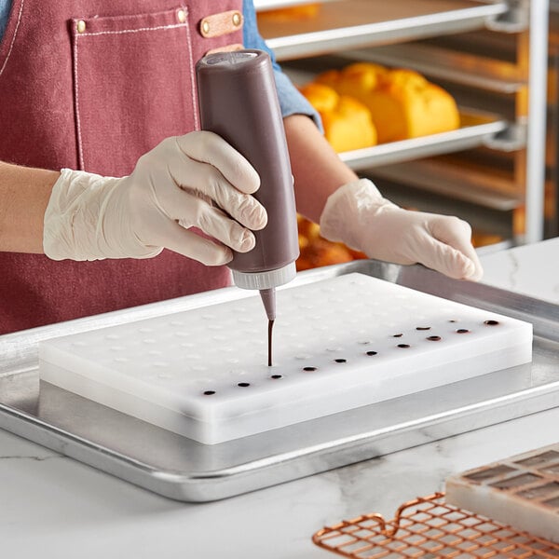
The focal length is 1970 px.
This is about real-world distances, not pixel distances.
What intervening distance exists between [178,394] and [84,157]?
1.05 meters

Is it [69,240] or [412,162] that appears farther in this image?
[412,162]

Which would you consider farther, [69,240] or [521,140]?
[521,140]

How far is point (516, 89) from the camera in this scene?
20.2ft

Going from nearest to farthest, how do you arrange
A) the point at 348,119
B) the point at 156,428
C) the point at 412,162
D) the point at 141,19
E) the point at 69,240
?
the point at 156,428
the point at 69,240
the point at 141,19
the point at 348,119
the point at 412,162

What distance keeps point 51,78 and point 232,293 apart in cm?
45

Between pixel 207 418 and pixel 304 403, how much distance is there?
135 millimetres

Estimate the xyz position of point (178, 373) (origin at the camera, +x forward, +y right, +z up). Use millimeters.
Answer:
(2282, -117, -109)

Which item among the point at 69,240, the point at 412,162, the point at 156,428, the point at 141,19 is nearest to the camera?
the point at 156,428

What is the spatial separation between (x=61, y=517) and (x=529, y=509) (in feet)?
1.52

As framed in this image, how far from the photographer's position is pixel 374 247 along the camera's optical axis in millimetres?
3202

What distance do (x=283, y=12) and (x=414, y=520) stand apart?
13.9ft

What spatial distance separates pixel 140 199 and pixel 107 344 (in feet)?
0.71

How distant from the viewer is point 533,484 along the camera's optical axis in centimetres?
172

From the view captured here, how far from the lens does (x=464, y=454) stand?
2043 mm

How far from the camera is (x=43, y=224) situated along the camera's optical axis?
2640 millimetres

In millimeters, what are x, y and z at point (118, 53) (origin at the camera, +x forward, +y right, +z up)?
(3145, -257, 361)

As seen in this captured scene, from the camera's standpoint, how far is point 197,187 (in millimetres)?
2270

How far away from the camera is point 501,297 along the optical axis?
9.20ft

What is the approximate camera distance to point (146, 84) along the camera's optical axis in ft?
10.5

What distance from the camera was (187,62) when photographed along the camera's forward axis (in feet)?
10.7

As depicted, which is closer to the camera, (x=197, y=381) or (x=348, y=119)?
(x=197, y=381)

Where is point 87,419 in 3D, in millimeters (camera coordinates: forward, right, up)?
(2227, -218, -159)
